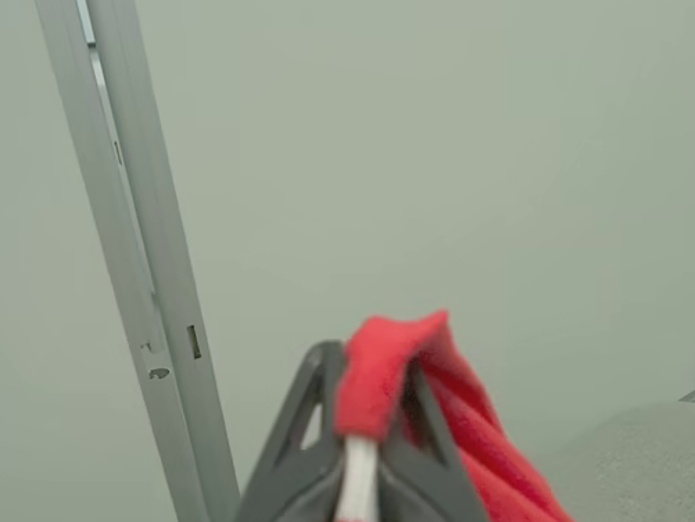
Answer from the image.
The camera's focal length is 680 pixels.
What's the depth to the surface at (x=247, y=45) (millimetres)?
Approximately 645 millimetres.

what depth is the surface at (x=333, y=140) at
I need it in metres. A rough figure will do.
Estimated at 0.72 metres.

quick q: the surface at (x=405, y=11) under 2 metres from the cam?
yep

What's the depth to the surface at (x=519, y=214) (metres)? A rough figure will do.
The surface at (x=519, y=214) sits about 0.90 metres away.

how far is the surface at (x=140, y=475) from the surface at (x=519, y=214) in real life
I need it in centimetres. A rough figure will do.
Close to 56 centimetres.

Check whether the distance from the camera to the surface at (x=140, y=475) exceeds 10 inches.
yep

